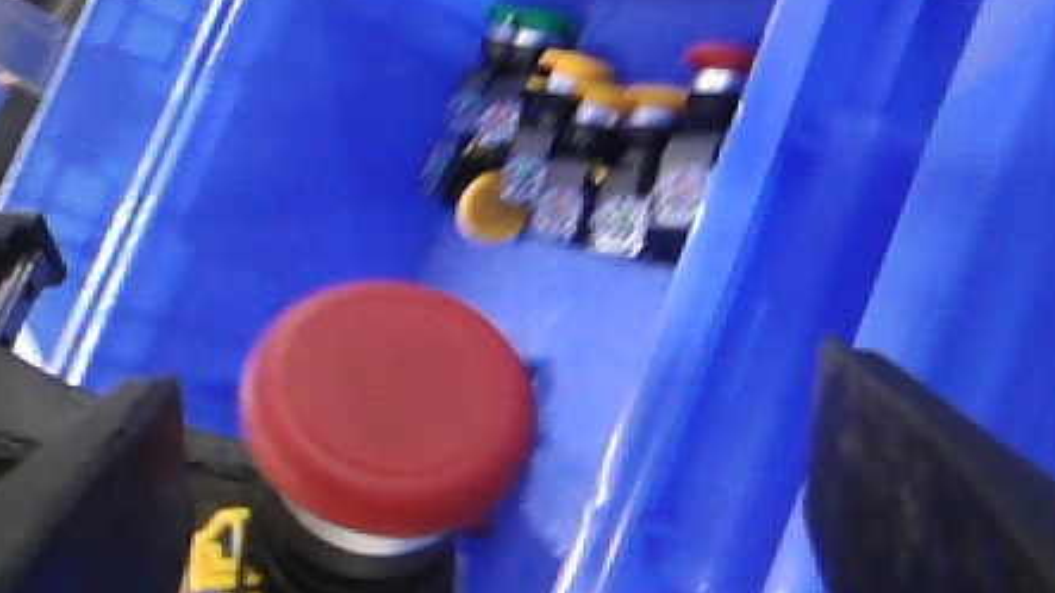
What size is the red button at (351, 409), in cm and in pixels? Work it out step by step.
Actual size ≈ 3.5 cm
Opposite edges: (244, 409), (534, 409)
Apparent size = 534 - 244 = 290 px
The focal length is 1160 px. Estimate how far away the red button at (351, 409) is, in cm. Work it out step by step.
Distance from the camera = focal length · actual size / apparent size = 1160 · 3.5 / 290 = 14.0 cm
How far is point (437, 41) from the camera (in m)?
0.619
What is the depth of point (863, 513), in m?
0.104
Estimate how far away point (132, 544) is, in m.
0.101
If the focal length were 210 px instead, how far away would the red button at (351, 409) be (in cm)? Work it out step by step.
Distance from the camera = focal length · actual size / apparent size = 210 · 3.5 / 290 = 2.5 cm
